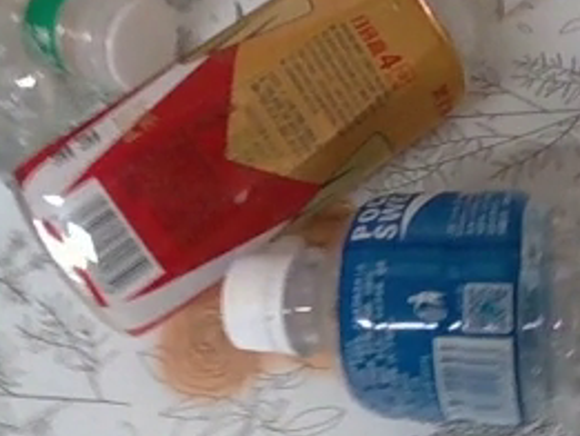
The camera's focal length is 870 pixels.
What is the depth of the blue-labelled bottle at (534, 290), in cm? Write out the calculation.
Actual span ≈ 5.9 cm
Edges: (534, 194), (534, 419)
Apparent span = 419 − 194 = 225 px
Distance from the camera = focal length × actual span ÷ apparent span = 870 × 5.9 ÷ 225 = 22.8 cm
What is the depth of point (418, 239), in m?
0.223
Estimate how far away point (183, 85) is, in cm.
26.3
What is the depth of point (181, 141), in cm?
25.9
